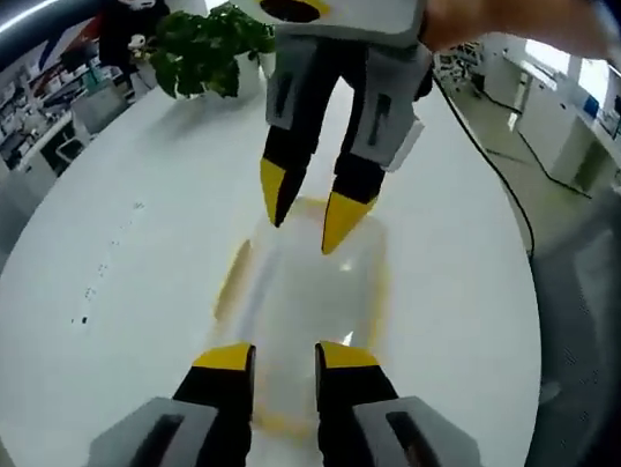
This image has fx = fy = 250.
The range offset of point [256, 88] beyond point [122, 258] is 22 cm.
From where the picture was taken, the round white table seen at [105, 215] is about 36 cm away.
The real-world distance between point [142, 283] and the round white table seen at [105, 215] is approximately 23 cm.
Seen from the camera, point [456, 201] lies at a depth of 28 cm.
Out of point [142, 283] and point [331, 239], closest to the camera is point [331, 239].
